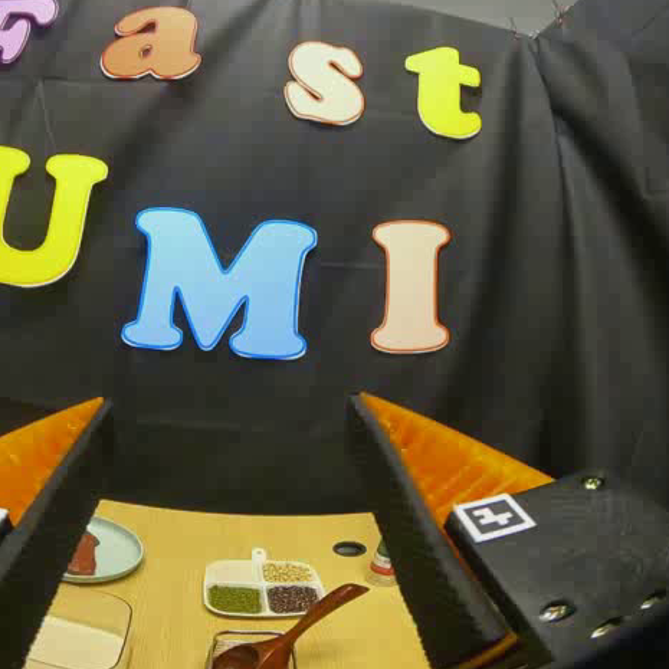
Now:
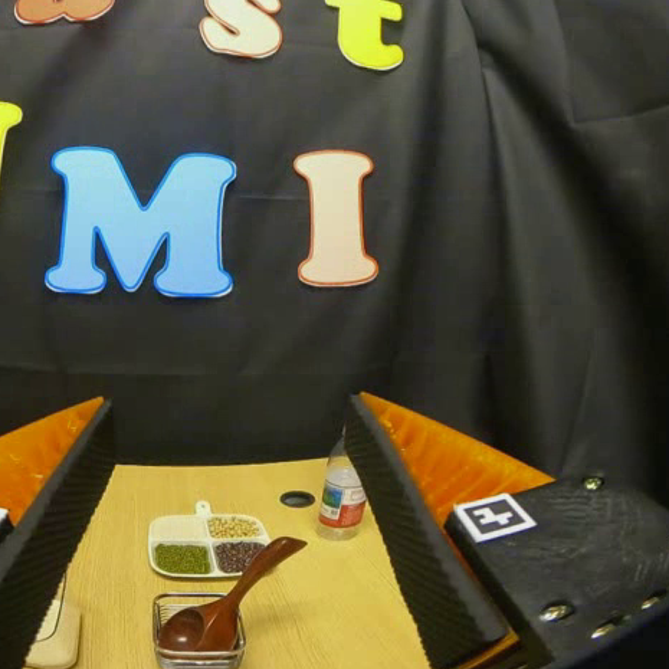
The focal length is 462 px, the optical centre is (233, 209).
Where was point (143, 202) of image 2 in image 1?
[224, 265]
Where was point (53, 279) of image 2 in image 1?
[130, 334]
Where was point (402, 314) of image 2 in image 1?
[469, 381]
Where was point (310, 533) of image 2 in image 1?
[360, 578]
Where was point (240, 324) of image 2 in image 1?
[312, 386]
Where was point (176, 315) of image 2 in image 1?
[249, 375]
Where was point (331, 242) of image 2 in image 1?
[405, 310]
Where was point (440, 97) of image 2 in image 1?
[516, 165]
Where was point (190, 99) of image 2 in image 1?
[273, 165]
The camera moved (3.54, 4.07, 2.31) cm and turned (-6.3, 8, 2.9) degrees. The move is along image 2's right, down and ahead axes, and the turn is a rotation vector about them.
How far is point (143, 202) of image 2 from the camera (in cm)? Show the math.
Match in image 1: (224, 265)
Lens distortion: too large to triangulate
Depth by eye ≈ 84.3 cm
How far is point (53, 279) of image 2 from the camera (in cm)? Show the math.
Match in image 1: (130, 334)
Lens distortion: too large to triangulate
Depth by eye ≈ 78.8 cm
